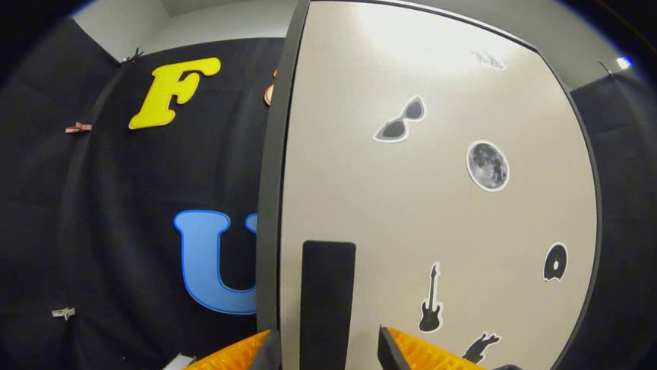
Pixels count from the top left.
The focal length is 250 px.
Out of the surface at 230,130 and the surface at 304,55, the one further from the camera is the surface at 230,130.
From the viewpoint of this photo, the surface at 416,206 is 17.5 centimetres away.
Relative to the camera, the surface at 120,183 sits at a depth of 54.9 centimetres.
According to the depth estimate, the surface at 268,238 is 17.7 centimetres from the camera.
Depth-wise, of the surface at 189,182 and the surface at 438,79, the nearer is the surface at 438,79.
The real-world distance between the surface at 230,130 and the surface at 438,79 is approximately 60.6 centimetres.
